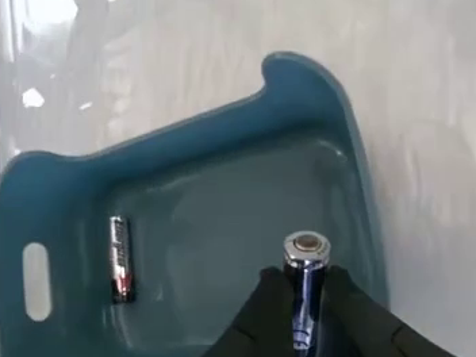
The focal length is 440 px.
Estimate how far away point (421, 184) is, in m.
0.17
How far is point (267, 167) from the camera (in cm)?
19.1
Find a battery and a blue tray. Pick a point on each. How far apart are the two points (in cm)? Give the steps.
Battery: pixel (121, 246), depth ≈ 21.1 cm
Blue tray: pixel (248, 175), depth ≈ 19.5 cm
Gap across the image ≈ 7.0 cm
Depth gap = 21.1 − 19.5 = 1.6 cm
Total distance = √(gap across the image² + depth gap²) = √(7.0² + 1.6²) = 7.2 cm
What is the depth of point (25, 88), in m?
0.27
